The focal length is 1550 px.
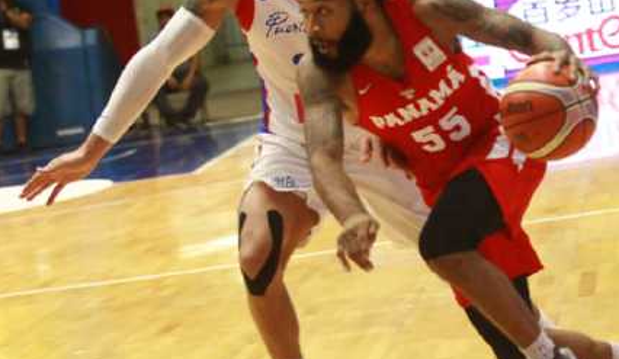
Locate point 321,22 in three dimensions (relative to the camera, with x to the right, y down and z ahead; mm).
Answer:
(31, -397, 3910)

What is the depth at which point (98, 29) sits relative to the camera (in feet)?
59.8

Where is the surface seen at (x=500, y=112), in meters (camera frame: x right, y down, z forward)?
(0.49, -0.17, 3.99)

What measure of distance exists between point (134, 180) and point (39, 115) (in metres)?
5.16

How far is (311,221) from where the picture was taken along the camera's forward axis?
15.3 ft

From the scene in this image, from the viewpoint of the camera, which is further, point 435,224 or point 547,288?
point 547,288

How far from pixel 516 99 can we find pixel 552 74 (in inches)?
4.5

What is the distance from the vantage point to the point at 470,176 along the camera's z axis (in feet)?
13.1

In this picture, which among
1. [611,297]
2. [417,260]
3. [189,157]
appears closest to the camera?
[611,297]

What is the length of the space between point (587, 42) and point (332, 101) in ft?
42.0

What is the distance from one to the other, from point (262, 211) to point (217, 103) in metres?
17.5

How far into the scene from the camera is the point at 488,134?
4132mm

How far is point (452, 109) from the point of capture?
4.09 meters

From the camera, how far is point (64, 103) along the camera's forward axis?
712 inches

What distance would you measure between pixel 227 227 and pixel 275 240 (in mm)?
5157

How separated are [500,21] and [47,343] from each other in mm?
3394

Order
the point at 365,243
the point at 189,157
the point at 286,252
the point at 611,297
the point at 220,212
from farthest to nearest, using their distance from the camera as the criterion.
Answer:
the point at 189,157
the point at 220,212
the point at 611,297
the point at 286,252
the point at 365,243

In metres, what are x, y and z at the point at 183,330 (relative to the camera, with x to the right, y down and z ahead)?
(-0.54, 0.65, 6.64)

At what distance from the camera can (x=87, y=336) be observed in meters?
6.80

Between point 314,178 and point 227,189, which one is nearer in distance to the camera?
point 314,178

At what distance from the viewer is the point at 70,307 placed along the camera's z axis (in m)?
7.58

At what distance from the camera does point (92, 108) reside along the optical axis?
1807 centimetres
